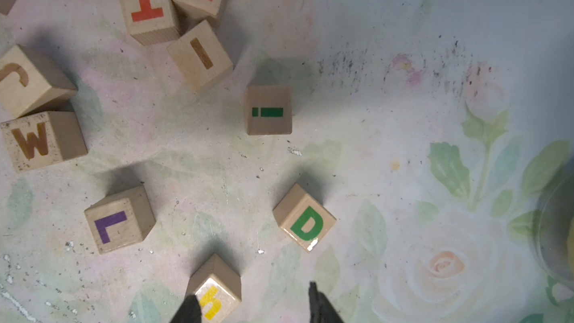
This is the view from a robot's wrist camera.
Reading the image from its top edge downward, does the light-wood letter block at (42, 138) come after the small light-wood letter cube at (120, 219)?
no
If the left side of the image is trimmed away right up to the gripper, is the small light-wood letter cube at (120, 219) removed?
yes
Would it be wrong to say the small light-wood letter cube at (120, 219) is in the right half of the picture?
yes
